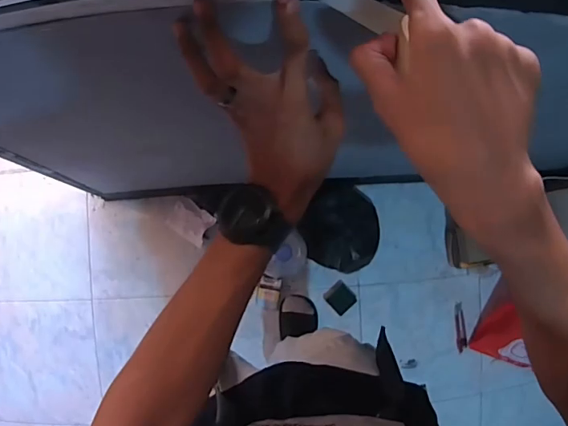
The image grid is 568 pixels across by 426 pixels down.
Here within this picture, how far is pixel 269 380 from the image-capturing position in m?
0.543

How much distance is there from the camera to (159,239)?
1402 mm

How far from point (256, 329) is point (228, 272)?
1.036 meters

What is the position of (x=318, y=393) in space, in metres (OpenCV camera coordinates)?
(0.036, 0.193, 0.507)

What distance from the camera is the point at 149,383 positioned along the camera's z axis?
339mm

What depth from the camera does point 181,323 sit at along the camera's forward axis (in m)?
0.374

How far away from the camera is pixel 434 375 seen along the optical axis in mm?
1420

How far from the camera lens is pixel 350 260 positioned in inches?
53.88

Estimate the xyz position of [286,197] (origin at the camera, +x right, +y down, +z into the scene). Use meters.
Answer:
(0.002, -0.013, 0.401)

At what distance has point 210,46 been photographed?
34.0 centimetres

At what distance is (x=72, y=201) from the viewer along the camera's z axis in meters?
1.411

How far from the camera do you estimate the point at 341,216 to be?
4.344 feet

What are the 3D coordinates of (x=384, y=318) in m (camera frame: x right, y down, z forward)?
(0.293, 0.308, 1.405)
